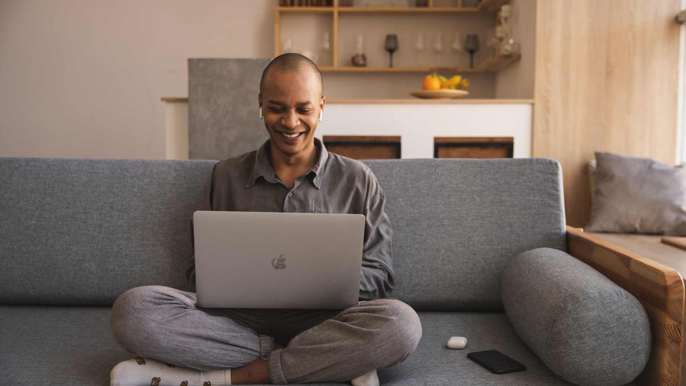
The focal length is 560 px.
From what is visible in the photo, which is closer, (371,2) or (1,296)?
(1,296)

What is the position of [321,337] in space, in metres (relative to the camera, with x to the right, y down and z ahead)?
(-0.05, 0.31, 1.21)

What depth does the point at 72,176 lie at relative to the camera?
1688 millimetres

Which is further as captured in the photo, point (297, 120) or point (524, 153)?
point (524, 153)

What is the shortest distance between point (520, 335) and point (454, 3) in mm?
4256

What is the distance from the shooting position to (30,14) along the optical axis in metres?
5.28

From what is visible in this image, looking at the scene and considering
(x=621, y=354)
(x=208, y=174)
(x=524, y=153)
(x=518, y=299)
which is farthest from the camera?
(x=524, y=153)

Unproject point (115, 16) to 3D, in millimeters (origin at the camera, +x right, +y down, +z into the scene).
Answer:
(-2102, -1633, 5207)

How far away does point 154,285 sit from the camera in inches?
64.3

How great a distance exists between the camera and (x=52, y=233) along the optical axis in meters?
1.65

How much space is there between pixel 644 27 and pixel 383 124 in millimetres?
1753

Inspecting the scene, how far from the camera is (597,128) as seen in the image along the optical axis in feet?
11.8

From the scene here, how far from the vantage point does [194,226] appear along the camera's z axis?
121 centimetres

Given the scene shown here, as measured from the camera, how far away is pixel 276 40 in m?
5.03

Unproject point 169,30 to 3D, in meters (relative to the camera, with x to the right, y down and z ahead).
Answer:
(-1.60, -1.50, 5.19)

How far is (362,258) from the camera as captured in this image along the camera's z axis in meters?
1.46

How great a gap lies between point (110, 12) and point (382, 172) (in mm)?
4465

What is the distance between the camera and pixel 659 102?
11.7 ft

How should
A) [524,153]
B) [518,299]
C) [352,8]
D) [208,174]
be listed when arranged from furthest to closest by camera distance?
[352,8] → [524,153] → [208,174] → [518,299]

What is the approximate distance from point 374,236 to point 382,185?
23 centimetres

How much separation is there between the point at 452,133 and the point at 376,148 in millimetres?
480

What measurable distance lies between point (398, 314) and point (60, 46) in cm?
516

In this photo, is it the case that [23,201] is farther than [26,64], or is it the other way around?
[26,64]
